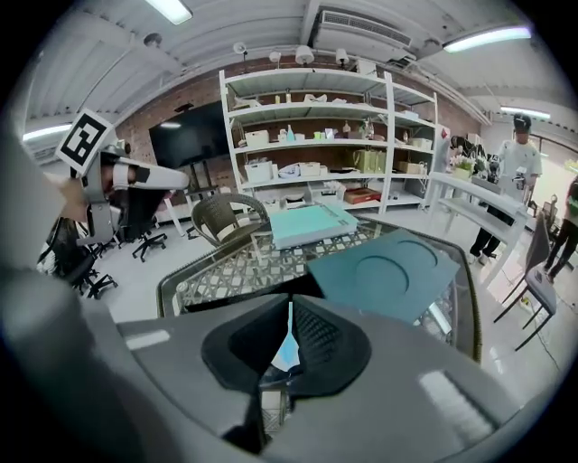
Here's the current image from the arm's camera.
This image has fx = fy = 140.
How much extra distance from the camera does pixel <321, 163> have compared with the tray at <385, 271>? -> It's 1842 mm deeper.
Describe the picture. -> A wide-angle view over a gripper shows a table with teal items in a bright room with loaded white shelves, a brick wall, a large screen, chairs and people at the right.
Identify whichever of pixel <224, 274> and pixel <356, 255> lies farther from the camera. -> I'd go with pixel <224, 274>.
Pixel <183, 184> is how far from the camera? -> Around 163 mm.
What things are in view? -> There are white shelves with assorted items, a dark screen, a table with teal flat items on it, chairs, a white table, a robot arm with a square marker, and people.
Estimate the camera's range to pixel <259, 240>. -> Looks like 417 mm.
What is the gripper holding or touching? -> It doesn't clearly appear to be holding anything, though a small light-blue shape shows between its black fingers.
